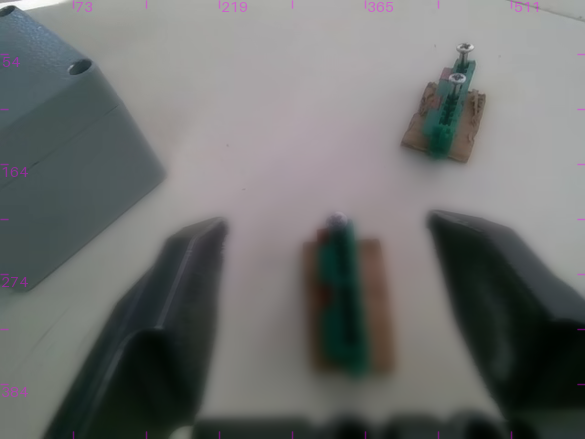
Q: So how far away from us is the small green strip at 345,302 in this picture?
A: around 0.108 m
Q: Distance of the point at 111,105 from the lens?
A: around 0.119 m
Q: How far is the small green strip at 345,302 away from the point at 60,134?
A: around 0.104 m
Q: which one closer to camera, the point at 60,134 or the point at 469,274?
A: the point at 469,274
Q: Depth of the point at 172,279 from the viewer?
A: around 0.066 m
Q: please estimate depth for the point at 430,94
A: around 0.161 m
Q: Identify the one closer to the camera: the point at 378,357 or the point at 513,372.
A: the point at 513,372
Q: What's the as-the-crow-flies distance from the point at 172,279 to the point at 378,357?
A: around 0.069 m
